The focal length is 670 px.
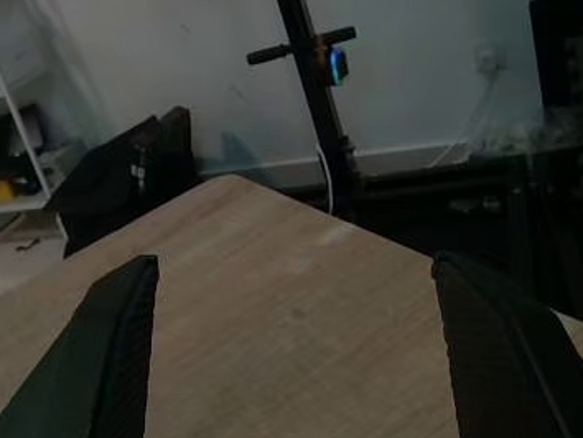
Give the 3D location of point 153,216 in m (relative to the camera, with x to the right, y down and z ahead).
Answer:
(-0.139, -0.003, 0.671)

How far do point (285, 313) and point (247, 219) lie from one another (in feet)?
0.513

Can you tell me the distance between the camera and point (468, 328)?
97mm

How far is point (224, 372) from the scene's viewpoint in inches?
17.22

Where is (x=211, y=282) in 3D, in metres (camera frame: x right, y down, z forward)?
(-0.064, 0.051, 0.540)

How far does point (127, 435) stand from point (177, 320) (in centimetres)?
43.4

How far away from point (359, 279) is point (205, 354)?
0.399ft

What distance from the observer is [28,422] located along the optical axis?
69 mm

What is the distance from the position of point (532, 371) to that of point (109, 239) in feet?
2.003

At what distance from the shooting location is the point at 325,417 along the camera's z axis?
377mm

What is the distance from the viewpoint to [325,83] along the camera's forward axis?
1385 millimetres

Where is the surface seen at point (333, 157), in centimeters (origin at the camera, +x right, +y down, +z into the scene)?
(9.2, -13.8, 149.5)

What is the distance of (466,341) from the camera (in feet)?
0.321

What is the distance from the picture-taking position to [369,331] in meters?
0.433

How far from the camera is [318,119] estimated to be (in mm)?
1454

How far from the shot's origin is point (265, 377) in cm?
42.1

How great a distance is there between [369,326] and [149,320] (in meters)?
0.347
